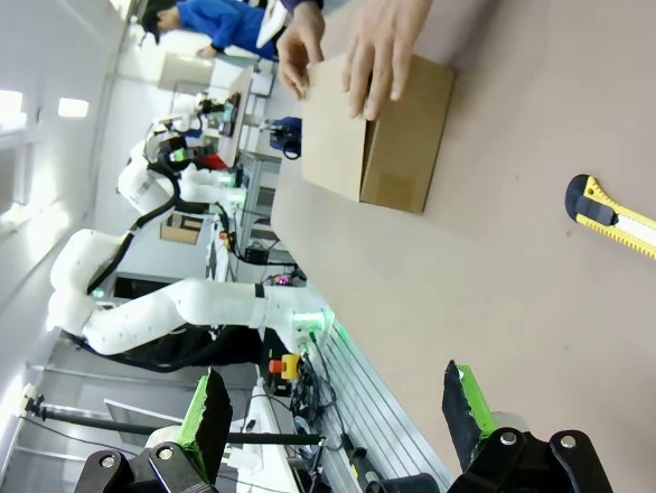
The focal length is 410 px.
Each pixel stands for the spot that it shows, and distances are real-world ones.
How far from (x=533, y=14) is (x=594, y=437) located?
38.7 centimetres

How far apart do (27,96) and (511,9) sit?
3446mm

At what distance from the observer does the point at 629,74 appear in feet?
0.762

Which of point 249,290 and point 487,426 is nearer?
point 487,426

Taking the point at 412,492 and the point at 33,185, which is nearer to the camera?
the point at 412,492

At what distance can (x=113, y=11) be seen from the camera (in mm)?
4097

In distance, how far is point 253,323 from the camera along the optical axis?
101.4cm

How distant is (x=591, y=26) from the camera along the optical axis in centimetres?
26.3

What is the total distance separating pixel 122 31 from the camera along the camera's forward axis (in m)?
4.741

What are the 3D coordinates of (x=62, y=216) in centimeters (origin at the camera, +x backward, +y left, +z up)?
(-380.5, 291.1, 34.4)

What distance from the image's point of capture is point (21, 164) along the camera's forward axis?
258.2 cm

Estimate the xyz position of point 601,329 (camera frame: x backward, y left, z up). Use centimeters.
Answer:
(-24.7, -20.1, -6.0)

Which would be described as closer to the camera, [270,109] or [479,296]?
[479,296]

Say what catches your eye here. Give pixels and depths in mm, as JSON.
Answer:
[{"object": "utility knife", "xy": [631, 222], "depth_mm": 228}]

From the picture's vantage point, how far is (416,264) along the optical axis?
49.0 centimetres

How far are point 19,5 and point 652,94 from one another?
3267mm

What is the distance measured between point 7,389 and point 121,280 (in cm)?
316.8

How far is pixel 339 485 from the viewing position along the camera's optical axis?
2.842ft
